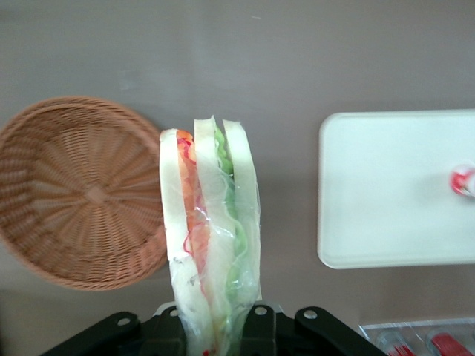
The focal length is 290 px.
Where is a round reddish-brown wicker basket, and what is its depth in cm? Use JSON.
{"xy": [82, 216], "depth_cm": 46.8}
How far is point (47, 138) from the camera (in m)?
0.441
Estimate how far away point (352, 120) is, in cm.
46.2
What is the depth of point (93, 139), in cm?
44.6
